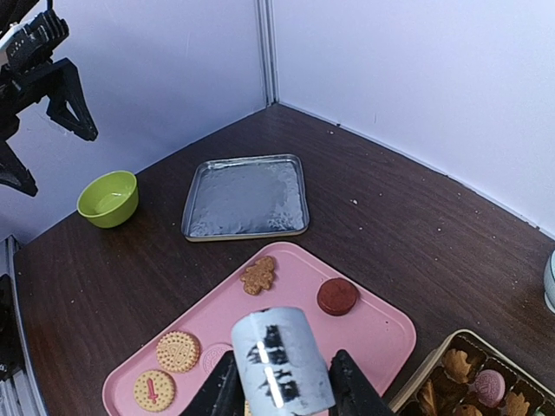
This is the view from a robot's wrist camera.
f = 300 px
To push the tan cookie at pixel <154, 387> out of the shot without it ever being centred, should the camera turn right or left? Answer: right
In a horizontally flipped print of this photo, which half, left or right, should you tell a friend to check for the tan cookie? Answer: right
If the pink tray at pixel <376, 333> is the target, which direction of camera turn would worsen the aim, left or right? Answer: left
